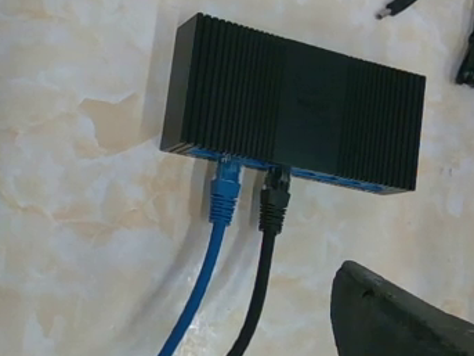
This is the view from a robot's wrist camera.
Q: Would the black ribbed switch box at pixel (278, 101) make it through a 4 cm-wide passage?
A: no
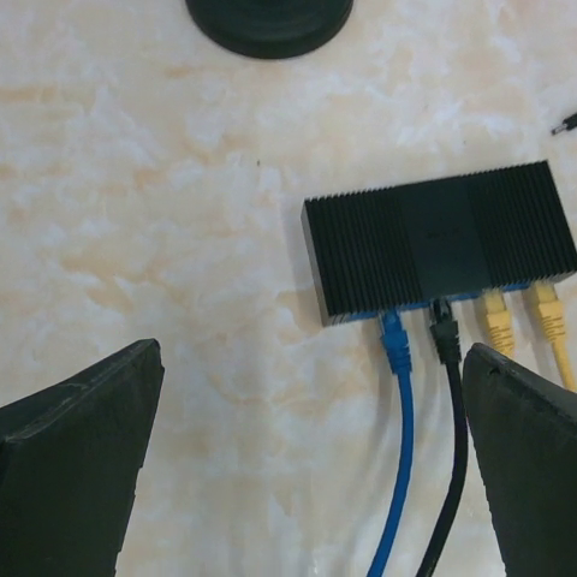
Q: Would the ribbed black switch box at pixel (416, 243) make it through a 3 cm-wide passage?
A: no
